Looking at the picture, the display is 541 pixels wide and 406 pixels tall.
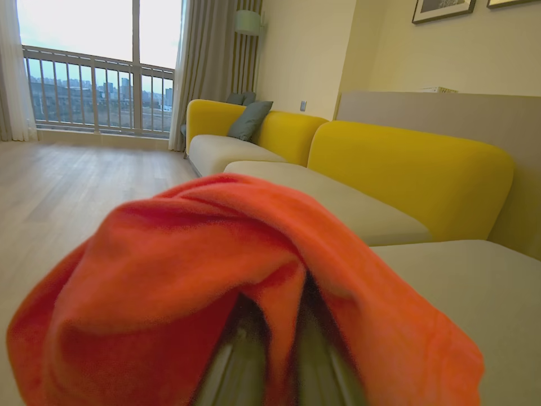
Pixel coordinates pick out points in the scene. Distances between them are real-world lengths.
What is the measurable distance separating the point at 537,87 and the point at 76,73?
13.964 feet

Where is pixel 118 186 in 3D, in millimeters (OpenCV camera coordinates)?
(-1129, -121, 2107)

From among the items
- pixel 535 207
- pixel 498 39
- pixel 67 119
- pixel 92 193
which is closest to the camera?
pixel 535 207

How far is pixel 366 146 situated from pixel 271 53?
8.259 feet

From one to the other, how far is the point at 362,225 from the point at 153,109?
11.987 feet

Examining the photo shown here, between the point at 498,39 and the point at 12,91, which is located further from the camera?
the point at 12,91

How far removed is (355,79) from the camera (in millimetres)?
2280

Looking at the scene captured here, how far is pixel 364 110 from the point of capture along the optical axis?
1.901m

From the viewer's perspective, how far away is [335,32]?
7.485ft

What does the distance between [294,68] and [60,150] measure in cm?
254.7

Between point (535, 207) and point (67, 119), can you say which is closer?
point (535, 207)

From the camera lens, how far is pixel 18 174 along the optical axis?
2070mm

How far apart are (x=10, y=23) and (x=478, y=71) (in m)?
4.122

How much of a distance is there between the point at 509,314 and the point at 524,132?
879 millimetres

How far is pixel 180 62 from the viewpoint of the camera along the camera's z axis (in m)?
3.494

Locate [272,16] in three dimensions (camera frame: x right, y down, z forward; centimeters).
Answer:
(2.6, -224.9, 336.5)

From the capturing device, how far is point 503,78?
4.699 feet

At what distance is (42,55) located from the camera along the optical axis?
315.8 cm

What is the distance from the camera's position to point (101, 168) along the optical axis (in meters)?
2.503

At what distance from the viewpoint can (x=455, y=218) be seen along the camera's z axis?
1.019 metres

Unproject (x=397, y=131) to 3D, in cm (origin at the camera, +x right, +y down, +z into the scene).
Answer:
(61.3, -34.4, 133.9)

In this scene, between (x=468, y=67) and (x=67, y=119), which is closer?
(x=468, y=67)

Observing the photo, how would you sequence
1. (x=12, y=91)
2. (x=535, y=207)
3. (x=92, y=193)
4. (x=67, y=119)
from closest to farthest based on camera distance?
(x=535, y=207), (x=92, y=193), (x=12, y=91), (x=67, y=119)
